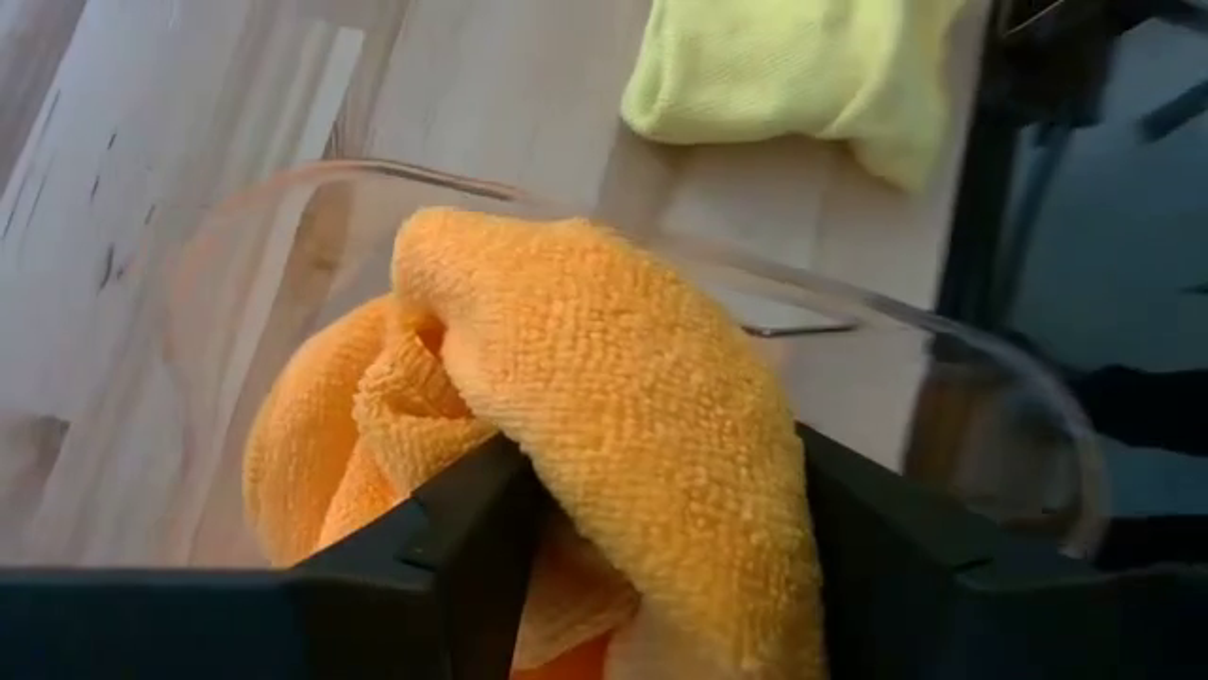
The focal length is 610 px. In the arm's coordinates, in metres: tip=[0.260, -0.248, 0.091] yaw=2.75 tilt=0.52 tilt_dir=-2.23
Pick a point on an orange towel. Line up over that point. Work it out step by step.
Orange towel: at (604, 378)
Where the gripper would land: (664, 451)
Error right in the image ≈ -0.014 m
Error up in the image ≈ 0.010 m
Image right, in the arm's axes = (cos(yaw), sin(yaw)) = (cos(2.75), sin(2.75)) = (-0.924, 0.382)
Image up, in the arm's axes = (-sin(yaw), cos(yaw)) = (-0.382, -0.924)
Move = error right × image right + error up × image up = -0.014 × (-0.924, 0.382) + 0.010 × (-0.382, -0.924) = (0.009, -0.015) m
Target = tip + move = (0.260, -0.248) + (0.009, -0.015) = (0.269, -0.263) m
Length of the move = √(0.009² + (-0.015)²) = 0.017 m
Lined up already (within 0.02 m)? 0.017 < 0.02, so yes
